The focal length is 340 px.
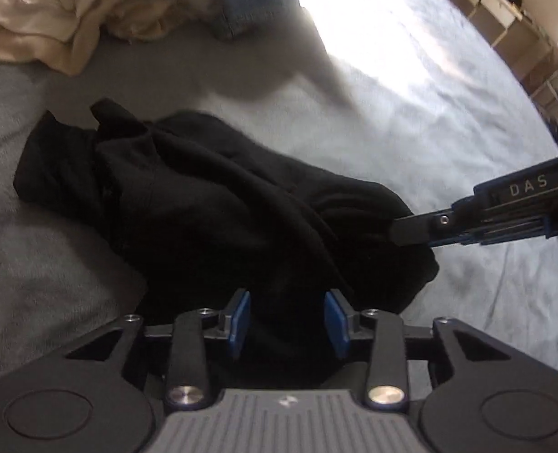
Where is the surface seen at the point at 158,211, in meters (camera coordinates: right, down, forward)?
(-0.075, -0.009, 0.202)

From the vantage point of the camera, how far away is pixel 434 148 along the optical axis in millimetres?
465

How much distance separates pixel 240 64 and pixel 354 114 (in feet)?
0.543

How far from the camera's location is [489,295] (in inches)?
14.85

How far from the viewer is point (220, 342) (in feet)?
0.298

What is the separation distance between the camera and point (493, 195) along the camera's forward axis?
186 millimetres

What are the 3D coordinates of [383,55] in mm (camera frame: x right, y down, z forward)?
(185, -305, 532)

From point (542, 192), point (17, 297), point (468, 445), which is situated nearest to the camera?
point (468, 445)

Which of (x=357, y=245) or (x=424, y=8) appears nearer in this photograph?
(x=357, y=245)

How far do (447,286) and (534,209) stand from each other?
0.212m

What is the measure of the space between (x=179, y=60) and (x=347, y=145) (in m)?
0.234

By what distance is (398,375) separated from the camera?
0.221 ft

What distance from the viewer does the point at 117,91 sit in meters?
0.322

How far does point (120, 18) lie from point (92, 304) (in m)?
0.332

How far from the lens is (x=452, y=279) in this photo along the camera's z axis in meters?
0.363

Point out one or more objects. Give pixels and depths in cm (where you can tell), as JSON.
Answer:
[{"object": "grey bed", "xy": [420, 97], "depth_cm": 51.7}, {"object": "black garment", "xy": [211, 197]}]

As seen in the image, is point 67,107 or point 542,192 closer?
point 542,192

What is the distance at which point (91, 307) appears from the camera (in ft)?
0.758
